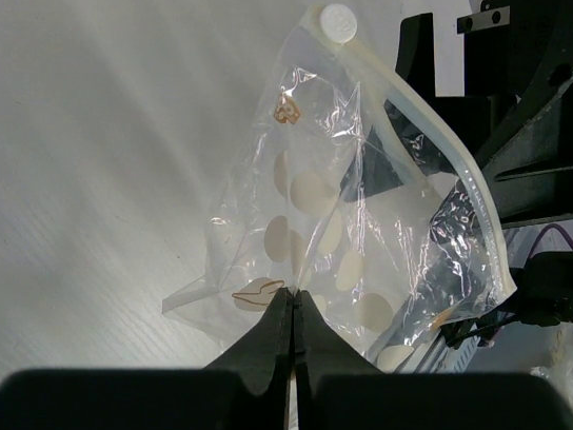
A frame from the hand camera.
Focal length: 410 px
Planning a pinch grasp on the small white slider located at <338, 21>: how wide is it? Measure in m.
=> 0.016 m.
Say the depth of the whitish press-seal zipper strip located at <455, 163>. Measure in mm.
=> 175 mm.
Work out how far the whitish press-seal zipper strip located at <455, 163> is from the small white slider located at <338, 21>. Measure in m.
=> 0.076 m.
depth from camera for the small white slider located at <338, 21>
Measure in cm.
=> 16.2 cm.
